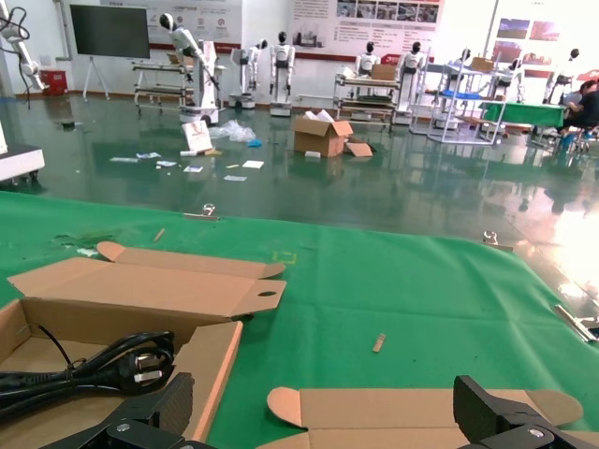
Relative to the camera, the spot at pixel (475, 229) sits at a depth of 262 centimeters.
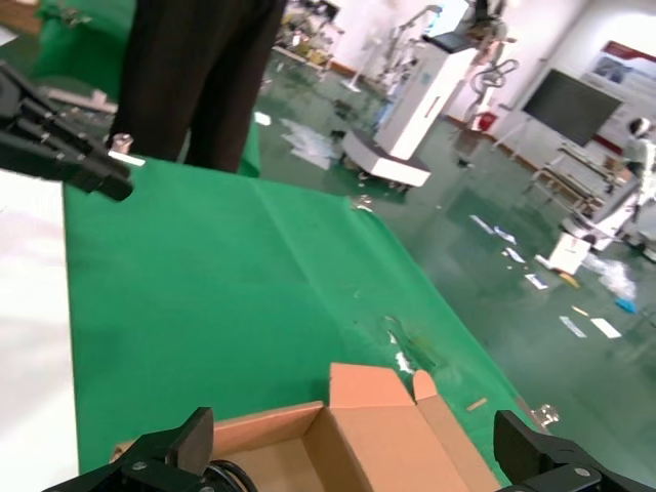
Relative to the camera, the spot at pixel (17, 56) sits at a depth of 216 centimeters.
